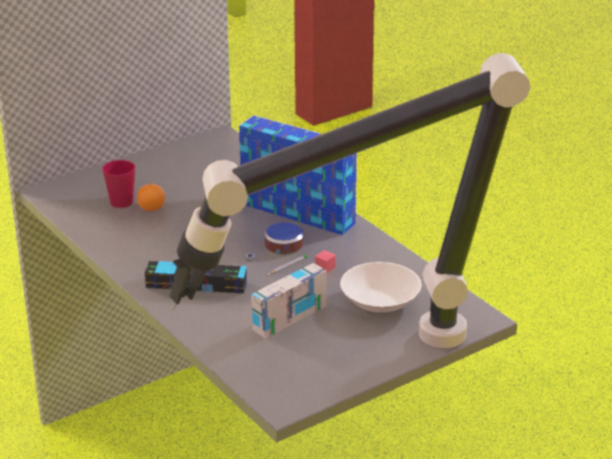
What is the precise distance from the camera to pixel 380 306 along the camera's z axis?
277.0 cm

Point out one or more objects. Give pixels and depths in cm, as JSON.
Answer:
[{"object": "box", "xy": [289, 300], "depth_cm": 275.5}]

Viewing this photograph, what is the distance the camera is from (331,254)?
2.956 meters

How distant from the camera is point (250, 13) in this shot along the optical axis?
598.6cm

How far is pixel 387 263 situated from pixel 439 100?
54.3cm

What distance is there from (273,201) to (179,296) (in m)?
0.616

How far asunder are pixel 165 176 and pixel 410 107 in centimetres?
101.0

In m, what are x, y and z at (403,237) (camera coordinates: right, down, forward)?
(0.305, 0.026, 4.408)

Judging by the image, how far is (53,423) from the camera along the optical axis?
11.909 feet

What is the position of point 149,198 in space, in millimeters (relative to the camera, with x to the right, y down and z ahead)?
(-350, -70, 3140)

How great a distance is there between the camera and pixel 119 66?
129.34 inches

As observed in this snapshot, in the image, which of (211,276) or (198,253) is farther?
(211,276)

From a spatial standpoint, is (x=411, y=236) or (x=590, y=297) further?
(x=411, y=236)

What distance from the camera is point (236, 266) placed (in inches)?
114.30

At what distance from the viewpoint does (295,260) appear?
117.40 inches

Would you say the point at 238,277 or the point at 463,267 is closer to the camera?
the point at 463,267

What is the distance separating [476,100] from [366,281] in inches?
22.63

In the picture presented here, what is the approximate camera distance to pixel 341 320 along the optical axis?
2.801 metres
